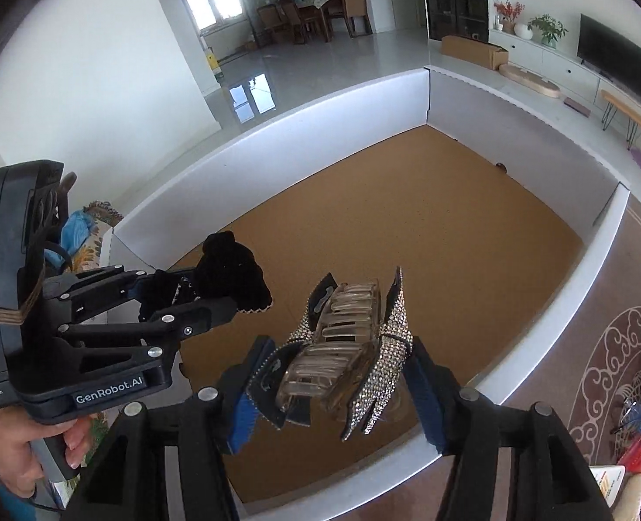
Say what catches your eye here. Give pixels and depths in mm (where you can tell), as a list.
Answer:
- dark patterned table (615, 357)
- scrunchie (231, 270): 166 mm
- white tube (611, 488)

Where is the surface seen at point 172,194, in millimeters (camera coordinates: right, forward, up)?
(-156, 247, 70)

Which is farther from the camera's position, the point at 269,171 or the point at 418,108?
the point at 418,108

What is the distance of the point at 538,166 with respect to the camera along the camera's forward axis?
0.211 metres

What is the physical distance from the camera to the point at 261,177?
0.287 metres

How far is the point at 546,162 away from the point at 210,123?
2032mm

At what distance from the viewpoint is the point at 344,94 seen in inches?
10.15

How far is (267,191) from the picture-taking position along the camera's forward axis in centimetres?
30.9

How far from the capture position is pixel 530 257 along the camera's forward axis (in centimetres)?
20.4

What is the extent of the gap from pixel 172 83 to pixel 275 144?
68.37 inches

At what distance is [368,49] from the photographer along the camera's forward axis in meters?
2.370

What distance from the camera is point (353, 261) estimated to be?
0.817 ft

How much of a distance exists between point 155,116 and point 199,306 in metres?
1.918

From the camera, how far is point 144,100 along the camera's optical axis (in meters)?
1.238

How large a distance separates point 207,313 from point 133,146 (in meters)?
1.975

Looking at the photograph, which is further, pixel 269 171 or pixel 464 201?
pixel 269 171

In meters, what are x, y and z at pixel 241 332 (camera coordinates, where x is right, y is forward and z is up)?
(-0.074, 0.235, -0.066)

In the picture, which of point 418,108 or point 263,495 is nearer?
point 263,495
